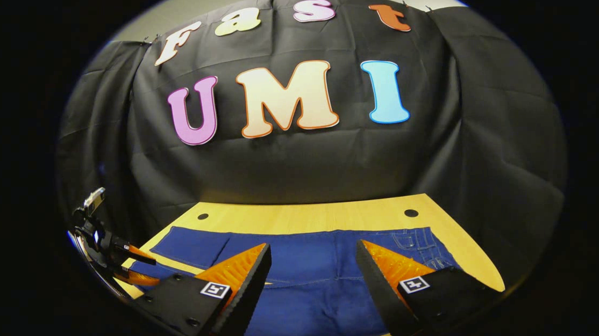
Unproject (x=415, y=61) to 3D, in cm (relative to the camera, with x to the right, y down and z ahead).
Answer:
(49.1, -53.1, 48.5)

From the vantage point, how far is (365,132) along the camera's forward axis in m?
0.59

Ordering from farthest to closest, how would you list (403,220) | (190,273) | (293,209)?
(293,209), (403,220), (190,273)

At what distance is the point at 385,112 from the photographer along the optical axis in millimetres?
565

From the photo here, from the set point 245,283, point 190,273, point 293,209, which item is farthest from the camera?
point 293,209

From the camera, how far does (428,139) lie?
1.930 feet

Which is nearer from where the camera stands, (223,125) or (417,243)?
(417,243)

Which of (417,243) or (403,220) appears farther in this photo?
(403,220)

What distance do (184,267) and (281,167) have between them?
54.4 centimetres

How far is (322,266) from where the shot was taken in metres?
0.36

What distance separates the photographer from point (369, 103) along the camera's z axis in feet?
1.84

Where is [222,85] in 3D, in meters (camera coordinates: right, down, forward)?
(-0.309, -0.366, 0.559)

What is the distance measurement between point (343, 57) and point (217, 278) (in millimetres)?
736

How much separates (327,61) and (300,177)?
515mm

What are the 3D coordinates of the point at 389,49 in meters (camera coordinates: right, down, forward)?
(0.359, -0.567, 0.486)

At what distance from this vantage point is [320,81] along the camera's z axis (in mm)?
536

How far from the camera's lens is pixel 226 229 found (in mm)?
562

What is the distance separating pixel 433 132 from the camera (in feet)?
1.89

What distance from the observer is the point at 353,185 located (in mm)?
664

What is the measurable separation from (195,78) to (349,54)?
63.2cm

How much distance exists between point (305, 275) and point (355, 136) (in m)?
0.53

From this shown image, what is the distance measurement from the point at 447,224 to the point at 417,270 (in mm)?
558
